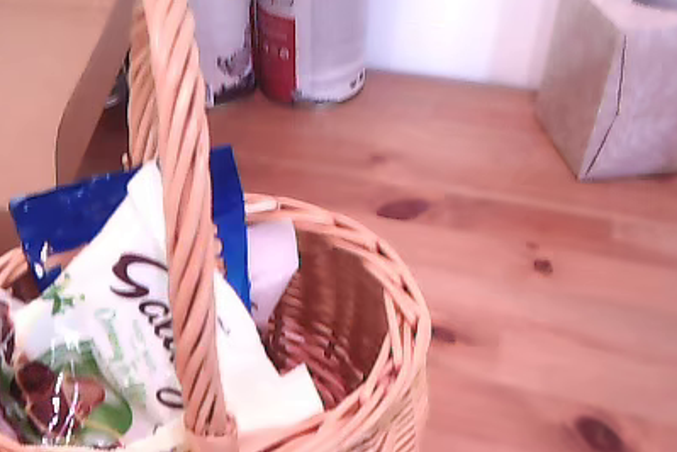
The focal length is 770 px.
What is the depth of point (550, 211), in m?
0.57
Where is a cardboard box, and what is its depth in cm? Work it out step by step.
Position in the image: (640, 77)
Edge pixels: (622, 176), (660, 8)
Apparent size = sqrt((660 - 622)^2 + (176 - 8)^2) = 172 px
Actual size ≈ 12.1 cm
Depth = focal length * actual size / apparent size = 770 * 12.1 / 172 = 54.2 cm
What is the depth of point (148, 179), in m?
0.32
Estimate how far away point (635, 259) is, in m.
0.53
